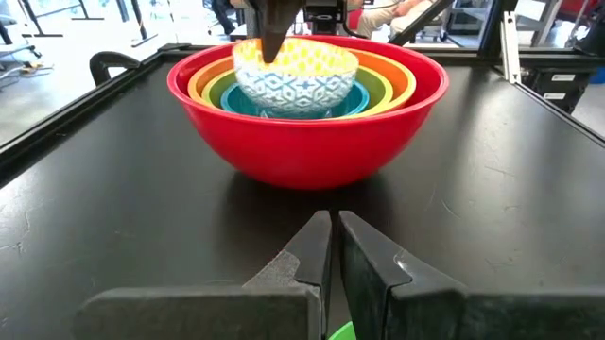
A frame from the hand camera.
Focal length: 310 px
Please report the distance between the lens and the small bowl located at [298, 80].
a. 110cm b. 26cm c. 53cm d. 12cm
b
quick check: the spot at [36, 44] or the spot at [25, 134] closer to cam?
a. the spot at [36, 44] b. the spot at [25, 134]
b
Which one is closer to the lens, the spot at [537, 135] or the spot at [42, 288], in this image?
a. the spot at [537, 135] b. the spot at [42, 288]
b
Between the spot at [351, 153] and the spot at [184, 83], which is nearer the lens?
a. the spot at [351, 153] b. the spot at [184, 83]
a
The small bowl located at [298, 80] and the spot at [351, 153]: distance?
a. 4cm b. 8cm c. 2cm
b
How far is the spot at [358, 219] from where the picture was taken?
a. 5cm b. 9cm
b
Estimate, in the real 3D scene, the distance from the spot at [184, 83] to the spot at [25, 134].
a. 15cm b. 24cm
b
